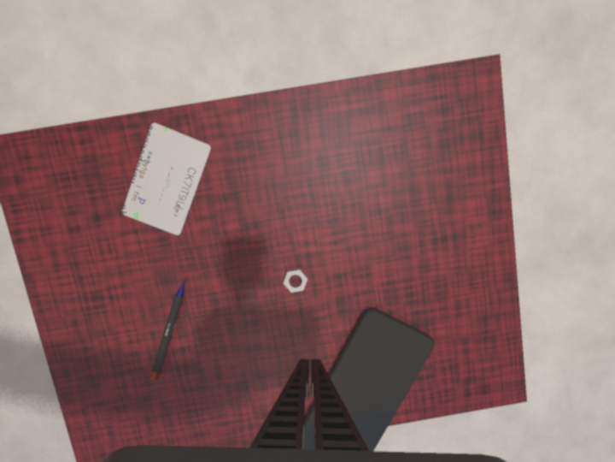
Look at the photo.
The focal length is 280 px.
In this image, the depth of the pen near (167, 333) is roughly 25 cm.
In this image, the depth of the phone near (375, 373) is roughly 27 cm.
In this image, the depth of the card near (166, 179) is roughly 25 cm.
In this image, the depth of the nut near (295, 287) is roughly 25 cm.
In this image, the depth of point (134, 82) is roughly 24 cm.
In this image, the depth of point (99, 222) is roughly 25 cm.
